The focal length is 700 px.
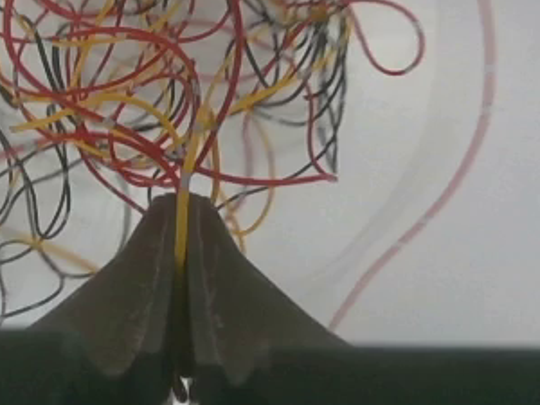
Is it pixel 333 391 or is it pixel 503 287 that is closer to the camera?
pixel 333 391

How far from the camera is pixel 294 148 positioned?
1.005 feet

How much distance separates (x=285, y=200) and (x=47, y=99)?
0.368ft

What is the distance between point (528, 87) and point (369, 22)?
7.5 cm

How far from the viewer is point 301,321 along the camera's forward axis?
0.288ft

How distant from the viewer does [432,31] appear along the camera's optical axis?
0.294 m

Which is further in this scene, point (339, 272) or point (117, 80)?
point (339, 272)

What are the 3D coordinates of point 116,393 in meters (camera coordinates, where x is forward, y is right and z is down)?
(0.044, -0.009, 0.012)

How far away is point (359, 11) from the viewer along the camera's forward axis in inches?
11.33

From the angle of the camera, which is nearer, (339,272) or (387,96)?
(387,96)

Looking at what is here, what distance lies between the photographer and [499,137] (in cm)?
31.6

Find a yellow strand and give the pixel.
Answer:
(184, 170)

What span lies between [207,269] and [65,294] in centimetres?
23.5

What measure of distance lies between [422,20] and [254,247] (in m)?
0.122

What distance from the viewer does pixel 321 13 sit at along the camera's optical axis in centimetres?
28.6

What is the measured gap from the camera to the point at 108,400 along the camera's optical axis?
0.044m

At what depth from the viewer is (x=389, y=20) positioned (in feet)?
0.953

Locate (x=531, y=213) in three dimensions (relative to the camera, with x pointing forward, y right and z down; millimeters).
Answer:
(333, 117, 3)
